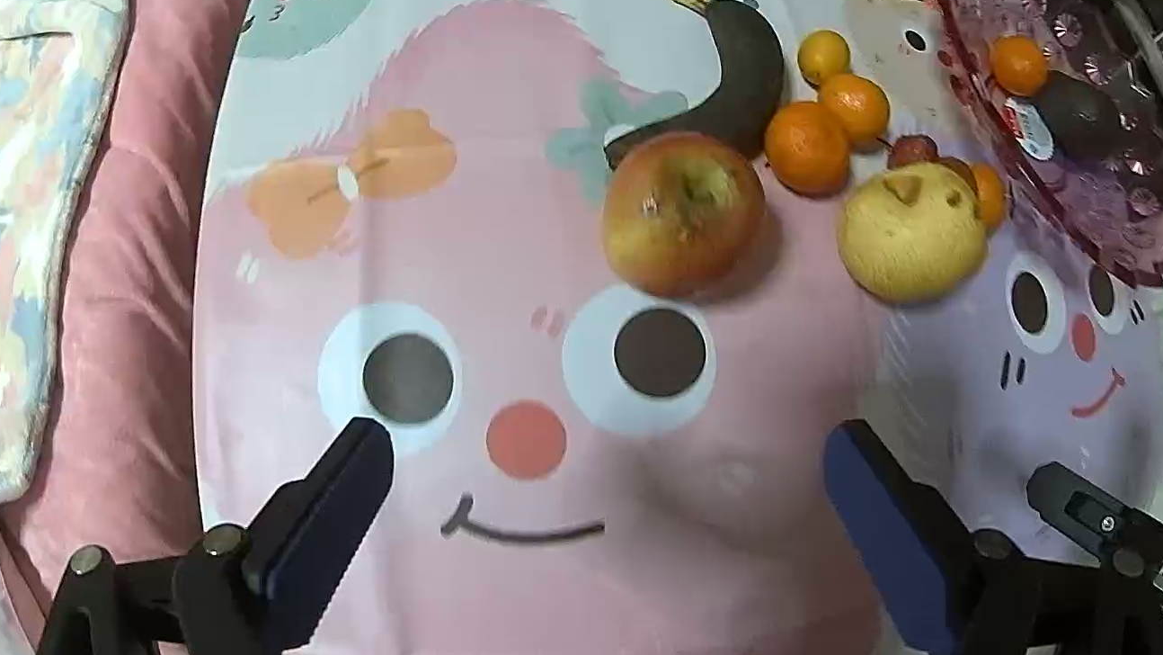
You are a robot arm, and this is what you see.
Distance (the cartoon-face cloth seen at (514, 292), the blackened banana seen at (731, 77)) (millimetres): 149
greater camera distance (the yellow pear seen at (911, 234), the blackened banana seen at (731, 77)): blackened banana
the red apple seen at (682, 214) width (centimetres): 6.2
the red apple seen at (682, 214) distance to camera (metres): 0.197
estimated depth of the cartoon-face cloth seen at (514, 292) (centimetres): 24.4
